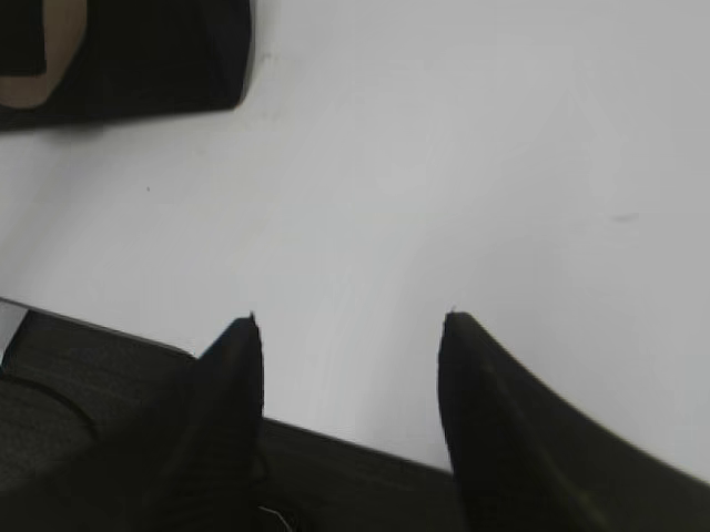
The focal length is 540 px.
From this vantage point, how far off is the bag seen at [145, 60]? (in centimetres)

36.2 cm

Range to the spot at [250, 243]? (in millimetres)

356 mm

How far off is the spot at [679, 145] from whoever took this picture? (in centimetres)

37.3 cm

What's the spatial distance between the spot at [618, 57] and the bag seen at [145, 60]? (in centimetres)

33.8 cm

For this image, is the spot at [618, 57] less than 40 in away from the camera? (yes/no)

Yes

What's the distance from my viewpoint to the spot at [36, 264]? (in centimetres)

35.8 cm

